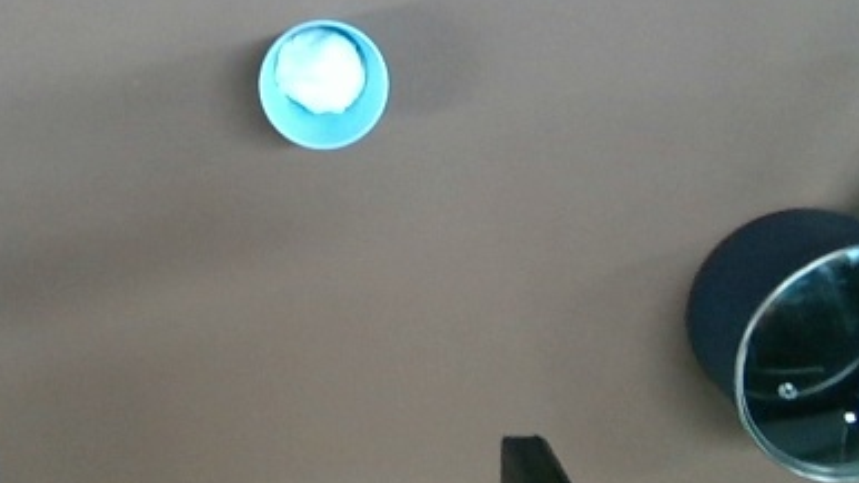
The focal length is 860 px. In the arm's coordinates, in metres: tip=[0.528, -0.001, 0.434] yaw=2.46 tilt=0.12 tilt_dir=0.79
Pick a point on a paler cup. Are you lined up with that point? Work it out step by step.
Paler cup: at (323, 81)
Where the gripper would land: (291, 82)
Offset right in the picture ~ 0.021 m
Offset up in the picture ~ 0.001 m
Picture right, in the arm's axes = (cos(yaw), sin(yaw)) = (cos(2.46), sin(2.46)) = (-0.777, 0.630)
Picture up, in the arm's axes = (-sin(yaw), cos(yaw)) = (-0.630, -0.777)
Move = offset right * picture right + offset up * picture up = 0.021 * (-0.777, 0.630) + 0.001 * (-0.630, -0.777) = (-0.017, 0.012) m
New position = tip + move = (0.528, -0.001) + (-0.017, 0.012) = (0.511, 0.011) m
Length of the move = sqrt((-0.017)**2 + 0.012**2) = 0.021 m
Lined up (within 0.02 m)? 0.021 >= 0.02, so no
